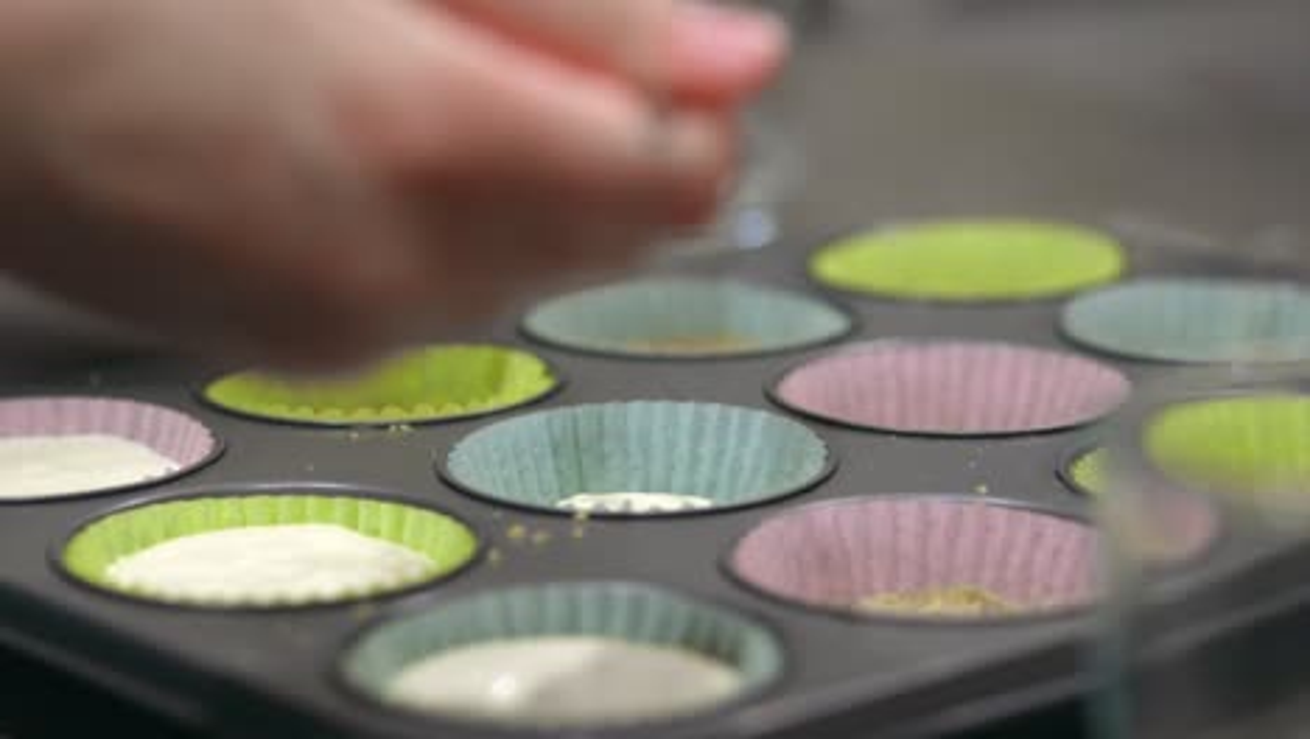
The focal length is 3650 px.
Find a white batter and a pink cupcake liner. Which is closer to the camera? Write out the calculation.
White batter: pixel (564, 681), depth ≈ 57.8 cm
Pink cupcake liner: pixel (919, 552), depth ≈ 65.9 cm
Compare the depths: 57.8 < 65.9
Answer: white batter
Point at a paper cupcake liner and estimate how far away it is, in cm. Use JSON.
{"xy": [569, 617], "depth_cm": 60.3}
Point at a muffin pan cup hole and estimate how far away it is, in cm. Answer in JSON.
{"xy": [580, 656], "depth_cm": 59.0}
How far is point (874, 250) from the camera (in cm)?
85.2
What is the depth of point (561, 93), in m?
0.51
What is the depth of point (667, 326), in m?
0.82
